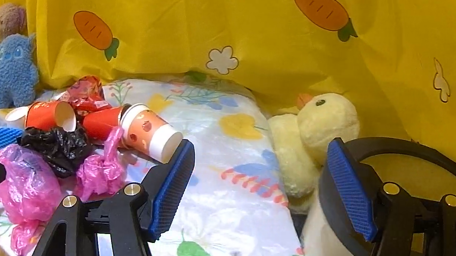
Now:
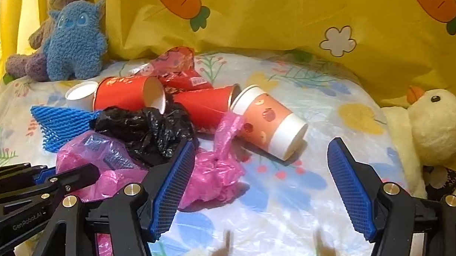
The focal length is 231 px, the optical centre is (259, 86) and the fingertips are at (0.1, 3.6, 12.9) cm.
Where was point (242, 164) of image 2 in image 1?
[130, 166]
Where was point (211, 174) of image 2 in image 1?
[98, 171]
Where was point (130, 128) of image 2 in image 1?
[44, 141]
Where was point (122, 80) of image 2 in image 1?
[43, 105]
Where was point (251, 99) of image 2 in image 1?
[134, 115]
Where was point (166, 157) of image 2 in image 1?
[69, 159]
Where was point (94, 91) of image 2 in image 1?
[26, 114]
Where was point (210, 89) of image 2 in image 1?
[108, 109]
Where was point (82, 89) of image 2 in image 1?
[17, 112]
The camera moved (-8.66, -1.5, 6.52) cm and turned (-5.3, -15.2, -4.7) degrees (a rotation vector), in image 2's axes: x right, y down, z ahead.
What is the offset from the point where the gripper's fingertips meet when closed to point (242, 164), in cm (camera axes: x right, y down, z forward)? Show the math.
Same point in image 1: (130, 166)
Lens distortion: too large to triangulate
Estimated depth ≈ 25.5 cm
Right of the camera ≈ -1.9 cm
Down from the camera ≈ 9.0 cm
From the fingertips = (right, down, depth) − fingertips = (-1.9, 9.0, 25.5) − (0.1, 3.6, 12.9) = (-2.0, 5.4, 12.6) cm
Would the fingertips close on that exact spot? no
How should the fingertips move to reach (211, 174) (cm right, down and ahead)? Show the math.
Same point in image 1: (98, 171)
Lens distortion: too large to triangulate
Estimated depth ≈ 19.1 cm
Right of the camera ≈ -4.2 cm
Down from the camera ≈ 7.8 cm
From the fingertips = (right, down, depth) − fingertips = (-4.2, 7.8, 19.1) − (0.1, 3.6, 12.9) = (-4.3, 4.2, 6.2) cm
Would the fingertips close on that exact spot? no
